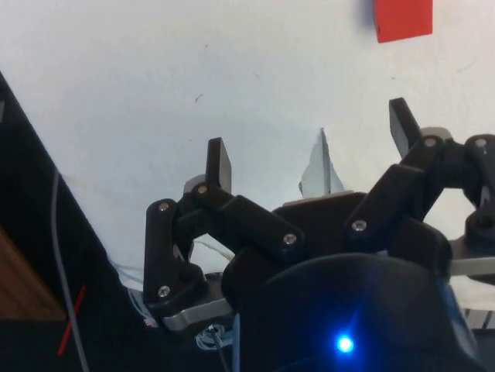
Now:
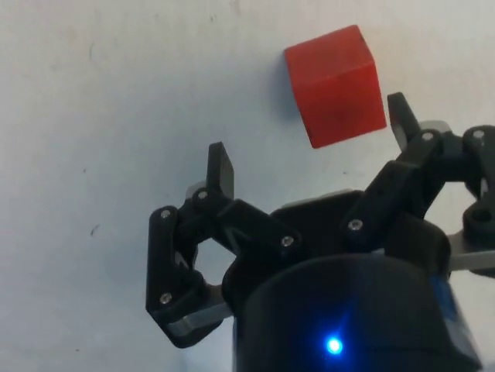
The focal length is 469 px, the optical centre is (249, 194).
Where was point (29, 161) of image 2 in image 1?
[169, 32]
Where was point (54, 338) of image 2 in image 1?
[142, 189]
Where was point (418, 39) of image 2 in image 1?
out of view
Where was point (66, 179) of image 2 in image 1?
[191, 51]
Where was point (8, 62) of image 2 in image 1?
out of view
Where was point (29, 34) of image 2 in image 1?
out of view
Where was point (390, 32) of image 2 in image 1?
out of view
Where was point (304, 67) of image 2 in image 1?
out of view
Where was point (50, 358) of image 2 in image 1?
[133, 208]
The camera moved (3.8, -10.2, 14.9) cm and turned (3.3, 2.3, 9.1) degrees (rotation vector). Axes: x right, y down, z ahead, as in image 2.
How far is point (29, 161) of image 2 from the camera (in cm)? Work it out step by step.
In image 1: (169, 32)
Lens distortion: small
Corrected for the turn = (169, 32) rotated by (-3.3, -2.3, -9.1) degrees = (129, 76)
Parallax in x = 129 − 29 = 100 px
Pixels from centre = 129 − 249 = -120 px
Depth = (focal length × move right − pixels from centre × move ahead) / parallax = (469 × 3.8 − (-120) × 14.9) / 100 = (1782.2 − (-1788)) / 100 = 3570.2 / 100 = 35.7 cm
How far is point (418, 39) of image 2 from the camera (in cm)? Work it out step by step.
In image 1: out of view, so can't triangulate
Depth ≈ 31.2 cm
